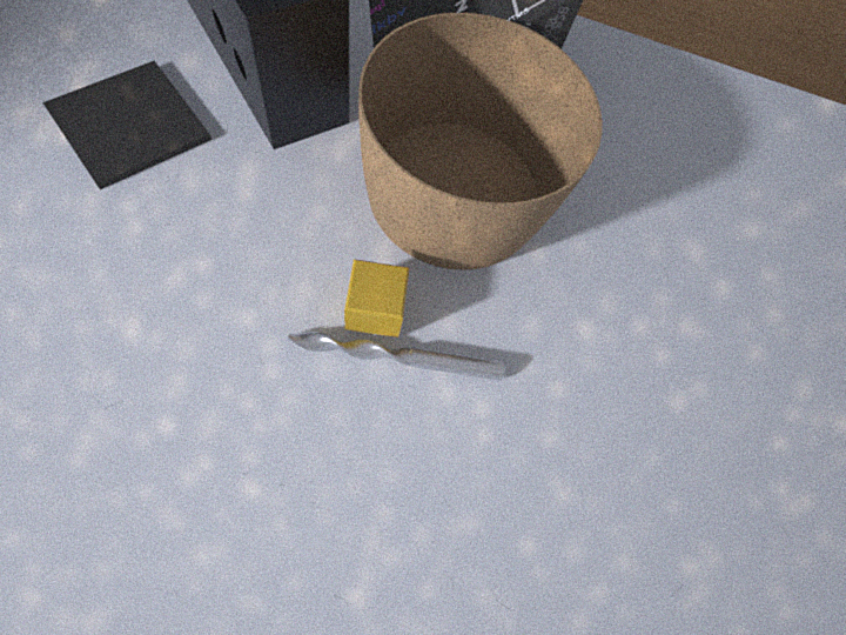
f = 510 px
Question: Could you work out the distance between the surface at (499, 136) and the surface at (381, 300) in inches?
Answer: 5.8 inches

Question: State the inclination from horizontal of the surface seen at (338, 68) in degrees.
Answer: 90 deg

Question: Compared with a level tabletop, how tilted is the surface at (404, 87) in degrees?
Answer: 85 deg

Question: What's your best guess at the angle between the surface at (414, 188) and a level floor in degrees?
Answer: 89 deg

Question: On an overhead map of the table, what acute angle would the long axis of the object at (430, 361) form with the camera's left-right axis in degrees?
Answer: 7 deg

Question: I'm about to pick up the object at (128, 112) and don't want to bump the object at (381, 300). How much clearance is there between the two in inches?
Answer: 4.8 inches

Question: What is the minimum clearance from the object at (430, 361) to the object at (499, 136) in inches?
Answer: 1.9 inches

